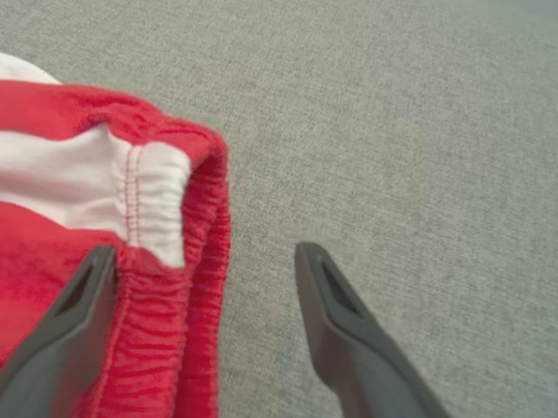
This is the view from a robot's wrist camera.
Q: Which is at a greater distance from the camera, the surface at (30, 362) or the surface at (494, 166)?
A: The surface at (494, 166).
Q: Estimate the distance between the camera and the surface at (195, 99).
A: 18.0 centimeters.
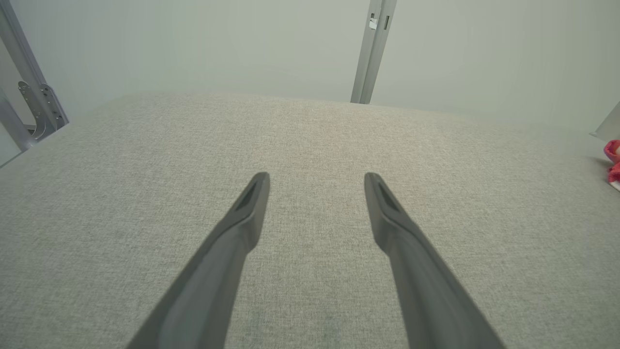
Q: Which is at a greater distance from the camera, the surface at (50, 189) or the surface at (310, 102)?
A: The surface at (310, 102).
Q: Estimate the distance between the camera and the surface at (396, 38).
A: 67.9 centimeters.
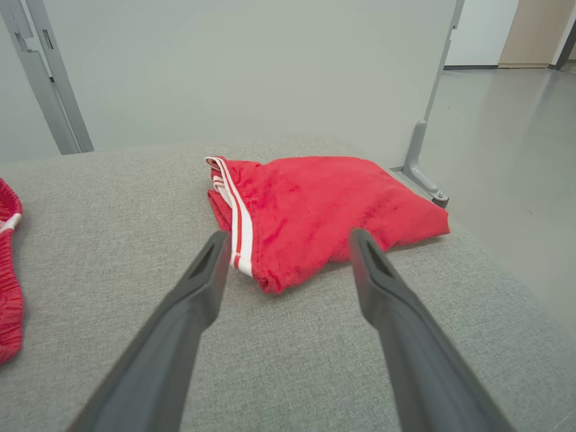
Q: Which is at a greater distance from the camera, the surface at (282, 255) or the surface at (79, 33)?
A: The surface at (79, 33).
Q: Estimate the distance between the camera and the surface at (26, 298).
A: 20.3 centimeters.
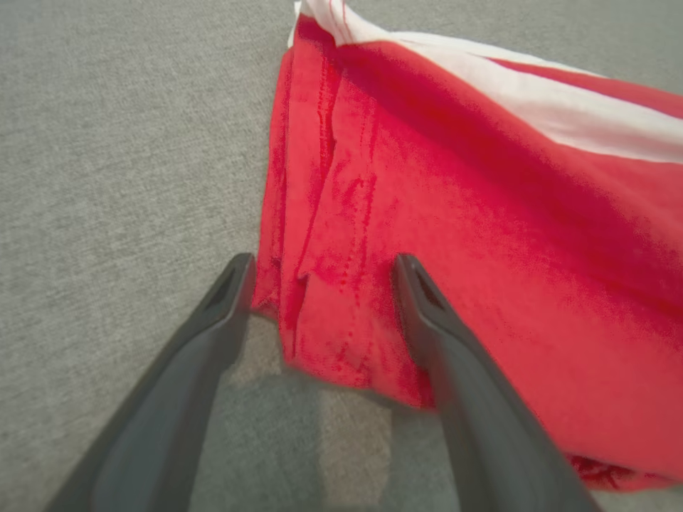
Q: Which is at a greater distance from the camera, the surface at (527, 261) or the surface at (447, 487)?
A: The surface at (527, 261).
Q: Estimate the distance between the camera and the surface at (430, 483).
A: 9.6 centimeters.
